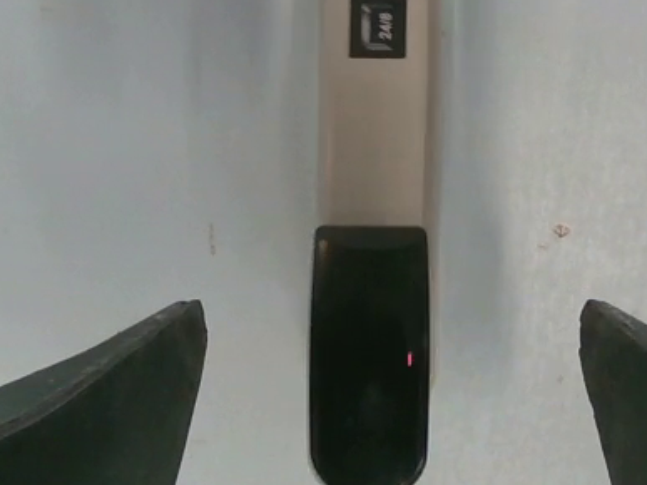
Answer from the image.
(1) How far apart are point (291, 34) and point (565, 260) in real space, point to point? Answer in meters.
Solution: 0.104
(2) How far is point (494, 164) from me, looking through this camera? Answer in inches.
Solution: 7.4
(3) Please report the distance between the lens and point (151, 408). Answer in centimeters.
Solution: 12.3
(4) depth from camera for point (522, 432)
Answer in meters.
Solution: 0.200
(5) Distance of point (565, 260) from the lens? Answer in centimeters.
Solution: 18.9
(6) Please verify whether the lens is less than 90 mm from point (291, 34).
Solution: Nope
